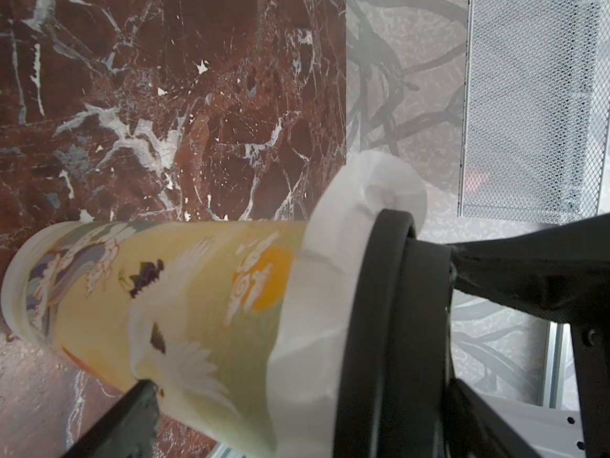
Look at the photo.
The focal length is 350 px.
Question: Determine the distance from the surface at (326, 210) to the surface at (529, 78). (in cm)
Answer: The distance is about 59.9 cm.

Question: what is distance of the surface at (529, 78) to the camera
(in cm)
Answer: The camera is 53.7 cm from the surface at (529, 78).

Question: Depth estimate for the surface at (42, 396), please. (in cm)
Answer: The depth is 18.5 cm.

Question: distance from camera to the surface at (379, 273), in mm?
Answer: Approximately 88 mm.

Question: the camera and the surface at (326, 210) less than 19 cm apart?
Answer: Yep.

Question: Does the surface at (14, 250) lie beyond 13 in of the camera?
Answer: Nope.

